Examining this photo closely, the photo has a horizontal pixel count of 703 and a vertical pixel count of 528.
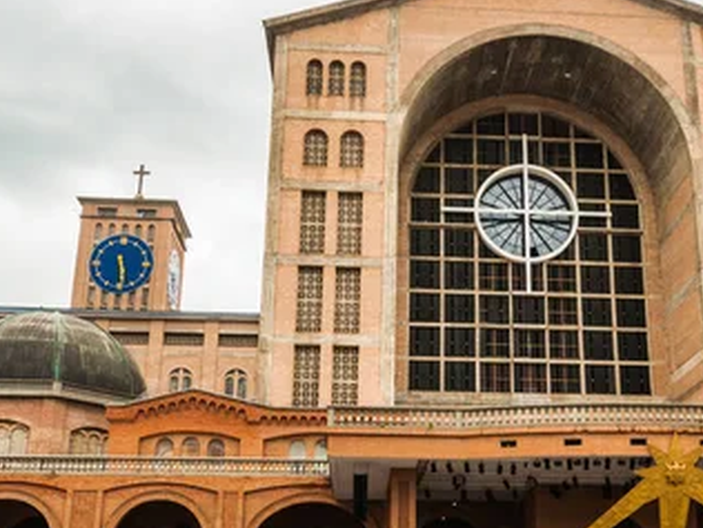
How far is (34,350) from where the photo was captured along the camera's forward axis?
47.0 meters

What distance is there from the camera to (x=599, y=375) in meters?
48.7

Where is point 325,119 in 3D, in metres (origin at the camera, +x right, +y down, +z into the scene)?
(-1.07, -6.09, 47.06)

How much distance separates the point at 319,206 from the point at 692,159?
1597cm

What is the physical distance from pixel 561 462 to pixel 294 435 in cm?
1342

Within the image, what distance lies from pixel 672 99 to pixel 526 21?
720cm

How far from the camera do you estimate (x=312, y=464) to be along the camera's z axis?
38.1 metres

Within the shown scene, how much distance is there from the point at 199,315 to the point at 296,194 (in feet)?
65.5

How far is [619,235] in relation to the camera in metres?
50.7

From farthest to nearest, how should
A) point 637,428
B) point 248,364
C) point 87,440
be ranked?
point 248,364
point 87,440
point 637,428

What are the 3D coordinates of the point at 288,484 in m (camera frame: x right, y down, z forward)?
(-2.13, 7.43, 37.94)

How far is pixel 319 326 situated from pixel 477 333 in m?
7.90

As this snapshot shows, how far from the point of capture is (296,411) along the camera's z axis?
43116 mm

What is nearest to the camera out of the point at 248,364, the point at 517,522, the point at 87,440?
the point at 517,522

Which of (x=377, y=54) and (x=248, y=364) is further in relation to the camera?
(x=248, y=364)

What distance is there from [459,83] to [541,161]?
17.7 ft

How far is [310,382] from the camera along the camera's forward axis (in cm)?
4402

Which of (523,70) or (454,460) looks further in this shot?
(523,70)

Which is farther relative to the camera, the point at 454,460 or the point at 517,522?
the point at 517,522

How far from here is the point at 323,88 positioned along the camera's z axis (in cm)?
4755

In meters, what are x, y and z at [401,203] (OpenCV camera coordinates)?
(2.25, -2.69, 49.96)

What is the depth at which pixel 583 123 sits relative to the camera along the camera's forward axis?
171 ft

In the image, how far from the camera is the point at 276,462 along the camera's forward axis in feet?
125
